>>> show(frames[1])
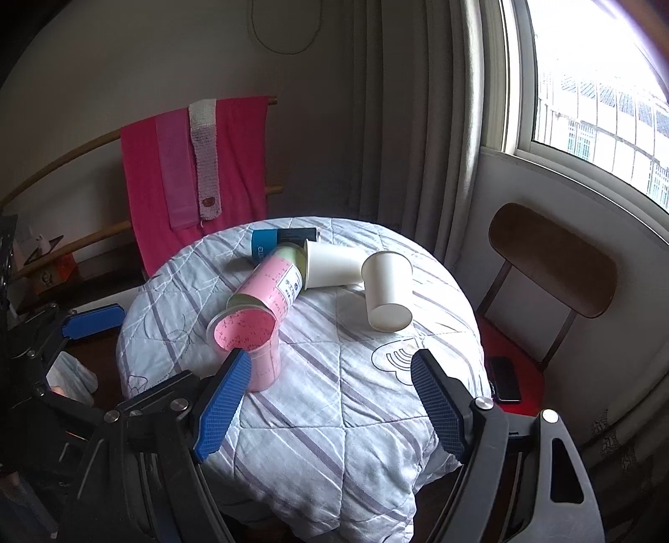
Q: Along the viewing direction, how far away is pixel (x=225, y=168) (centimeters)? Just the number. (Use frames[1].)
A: 102.2
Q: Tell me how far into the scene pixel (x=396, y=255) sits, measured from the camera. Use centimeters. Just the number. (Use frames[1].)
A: 32.9
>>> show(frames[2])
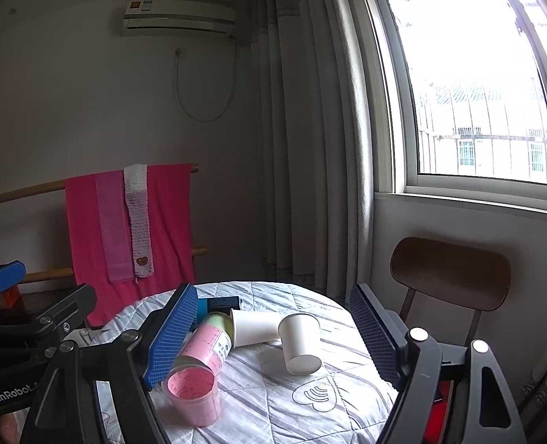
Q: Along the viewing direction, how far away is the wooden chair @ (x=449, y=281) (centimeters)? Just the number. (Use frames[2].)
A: 59.5
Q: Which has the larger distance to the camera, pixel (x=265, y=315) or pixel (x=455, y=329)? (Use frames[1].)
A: pixel (x=455, y=329)
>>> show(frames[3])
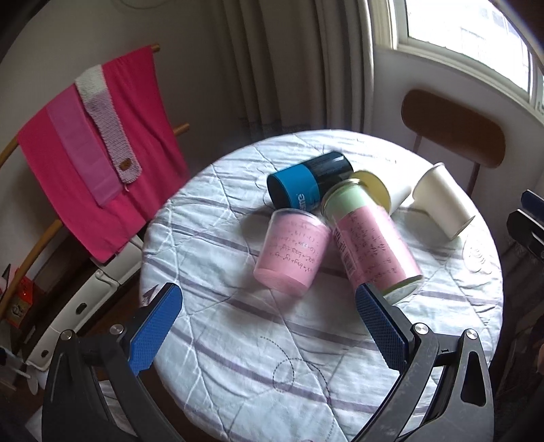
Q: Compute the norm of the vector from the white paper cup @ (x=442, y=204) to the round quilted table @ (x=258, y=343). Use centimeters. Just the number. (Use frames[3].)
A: 27.2
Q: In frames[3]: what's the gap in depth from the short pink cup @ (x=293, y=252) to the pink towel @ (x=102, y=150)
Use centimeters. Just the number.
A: 45.5
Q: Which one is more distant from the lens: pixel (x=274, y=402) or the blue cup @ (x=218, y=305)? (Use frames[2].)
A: blue cup @ (x=218, y=305)
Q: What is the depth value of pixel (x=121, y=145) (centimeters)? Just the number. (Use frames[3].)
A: 69.3
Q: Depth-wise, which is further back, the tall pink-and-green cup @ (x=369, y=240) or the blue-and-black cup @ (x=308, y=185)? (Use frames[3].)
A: blue-and-black cup
